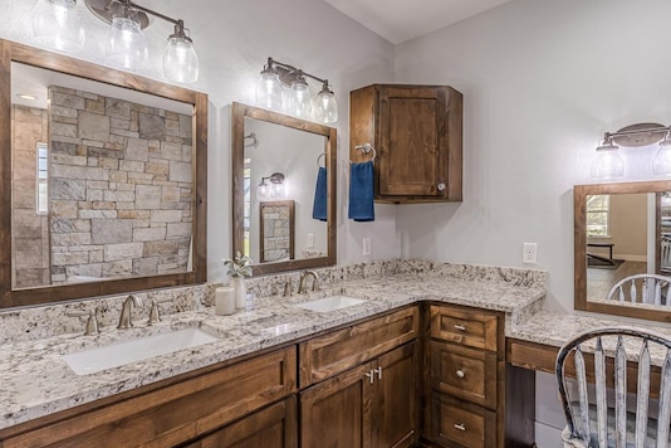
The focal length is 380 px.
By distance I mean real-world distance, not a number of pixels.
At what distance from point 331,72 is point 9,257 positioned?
6.40 feet

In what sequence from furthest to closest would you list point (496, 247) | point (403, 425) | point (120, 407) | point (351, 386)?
point (496, 247), point (403, 425), point (351, 386), point (120, 407)

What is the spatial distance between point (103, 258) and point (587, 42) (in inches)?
107

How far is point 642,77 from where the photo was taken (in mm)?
1994

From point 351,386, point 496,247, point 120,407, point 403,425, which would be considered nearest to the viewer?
point 120,407

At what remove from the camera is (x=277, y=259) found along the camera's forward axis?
7.12ft

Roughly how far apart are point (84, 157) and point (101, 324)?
2.10 feet

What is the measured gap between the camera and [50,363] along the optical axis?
3.79ft

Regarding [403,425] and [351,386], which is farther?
[403,425]

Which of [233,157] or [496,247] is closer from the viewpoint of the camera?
[233,157]

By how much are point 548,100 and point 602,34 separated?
41 centimetres

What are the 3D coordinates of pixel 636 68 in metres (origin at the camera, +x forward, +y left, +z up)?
(2.01, -1.60, 0.82)

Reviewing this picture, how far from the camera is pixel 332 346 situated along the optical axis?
1.66 m

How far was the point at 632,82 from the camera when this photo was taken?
202cm

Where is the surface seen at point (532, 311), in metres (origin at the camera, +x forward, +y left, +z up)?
(2.16, -1.11, -0.50)

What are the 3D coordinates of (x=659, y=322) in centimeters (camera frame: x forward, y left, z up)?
(193, -165, -50)

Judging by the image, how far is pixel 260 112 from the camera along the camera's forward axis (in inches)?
80.6

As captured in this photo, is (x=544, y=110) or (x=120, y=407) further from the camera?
(x=544, y=110)

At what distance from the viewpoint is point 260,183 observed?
2.08 metres

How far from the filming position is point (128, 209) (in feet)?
5.27

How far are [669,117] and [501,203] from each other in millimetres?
929

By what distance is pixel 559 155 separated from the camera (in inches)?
89.1

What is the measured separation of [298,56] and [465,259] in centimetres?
173
